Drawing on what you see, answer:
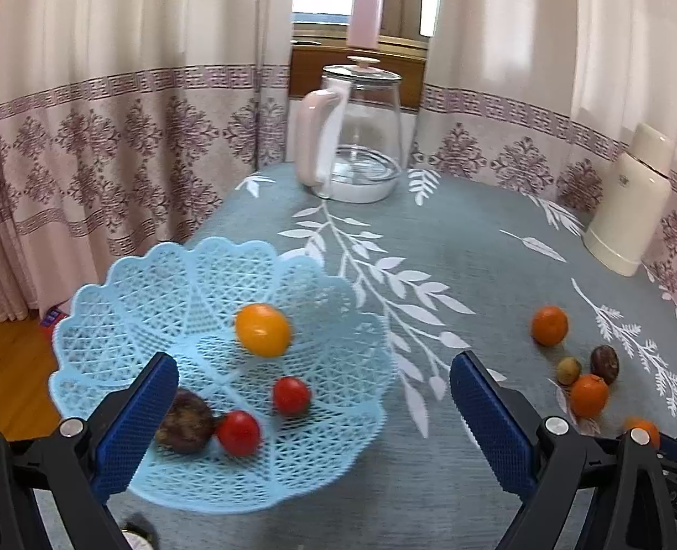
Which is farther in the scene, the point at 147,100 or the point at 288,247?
the point at 147,100

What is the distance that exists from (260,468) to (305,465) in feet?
0.087

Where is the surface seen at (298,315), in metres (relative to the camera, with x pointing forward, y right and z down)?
(0.270, -0.031, 0.033)

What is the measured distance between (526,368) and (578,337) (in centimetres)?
10.2

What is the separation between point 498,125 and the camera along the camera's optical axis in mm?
586

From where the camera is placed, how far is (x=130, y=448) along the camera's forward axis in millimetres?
69

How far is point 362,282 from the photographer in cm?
34.1

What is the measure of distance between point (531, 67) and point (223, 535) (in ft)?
2.595

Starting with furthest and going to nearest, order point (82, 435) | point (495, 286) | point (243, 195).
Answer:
point (243, 195)
point (495, 286)
point (82, 435)

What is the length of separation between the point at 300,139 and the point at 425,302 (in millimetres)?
246

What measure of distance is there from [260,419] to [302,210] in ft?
0.967

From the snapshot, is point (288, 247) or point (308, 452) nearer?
point (308, 452)

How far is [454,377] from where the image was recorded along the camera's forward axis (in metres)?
0.112

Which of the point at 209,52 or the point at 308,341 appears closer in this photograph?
the point at 308,341

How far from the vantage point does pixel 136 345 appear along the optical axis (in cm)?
21.6

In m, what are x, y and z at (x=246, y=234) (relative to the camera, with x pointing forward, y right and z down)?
(0.372, -0.103, -0.046)

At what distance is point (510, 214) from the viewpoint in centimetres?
51.2

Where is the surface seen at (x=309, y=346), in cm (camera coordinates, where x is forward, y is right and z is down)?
(25.7, -2.2, 5.5)

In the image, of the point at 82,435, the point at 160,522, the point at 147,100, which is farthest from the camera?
the point at 147,100

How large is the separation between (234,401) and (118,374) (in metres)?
0.084

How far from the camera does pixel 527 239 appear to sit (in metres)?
0.452

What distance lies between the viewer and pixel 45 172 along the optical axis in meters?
0.733

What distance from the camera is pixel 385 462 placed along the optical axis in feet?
0.644
